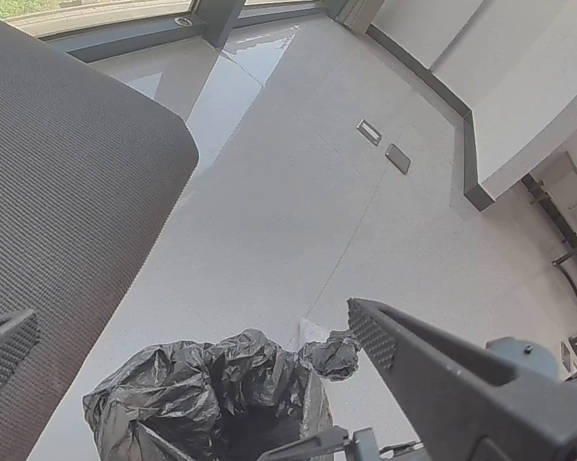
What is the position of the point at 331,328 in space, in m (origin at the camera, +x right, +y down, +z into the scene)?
(0.102, 0.226, 0.802)

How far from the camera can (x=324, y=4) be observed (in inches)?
83.16

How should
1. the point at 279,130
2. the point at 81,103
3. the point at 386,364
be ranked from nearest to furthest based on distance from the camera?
1. the point at 386,364
2. the point at 81,103
3. the point at 279,130

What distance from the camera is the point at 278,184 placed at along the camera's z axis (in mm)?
931

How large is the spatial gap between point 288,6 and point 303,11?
0.182m

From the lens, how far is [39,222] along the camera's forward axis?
132 mm

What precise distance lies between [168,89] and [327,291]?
0.708 m

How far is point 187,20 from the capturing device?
3.317 ft

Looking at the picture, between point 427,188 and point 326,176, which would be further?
point 427,188

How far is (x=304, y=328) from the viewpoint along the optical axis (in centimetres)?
74.7

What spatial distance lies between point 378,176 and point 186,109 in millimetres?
749

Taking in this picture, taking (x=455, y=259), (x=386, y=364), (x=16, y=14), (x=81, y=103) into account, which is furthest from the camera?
(x=455, y=259)

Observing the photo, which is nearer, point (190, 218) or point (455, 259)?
point (190, 218)

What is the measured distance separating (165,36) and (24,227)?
107.8 cm

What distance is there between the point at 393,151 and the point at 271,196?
2.608 ft

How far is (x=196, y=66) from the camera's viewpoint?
997 mm

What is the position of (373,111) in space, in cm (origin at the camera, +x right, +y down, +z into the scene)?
(42.7, -54.5, 156.5)

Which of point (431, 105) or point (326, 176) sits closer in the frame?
point (326, 176)

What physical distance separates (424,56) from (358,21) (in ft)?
2.021

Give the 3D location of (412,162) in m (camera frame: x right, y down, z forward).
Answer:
(0.572, -0.284, 1.514)

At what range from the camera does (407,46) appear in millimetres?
2379

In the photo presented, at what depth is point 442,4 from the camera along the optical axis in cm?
209.2

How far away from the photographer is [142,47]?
87.9cm
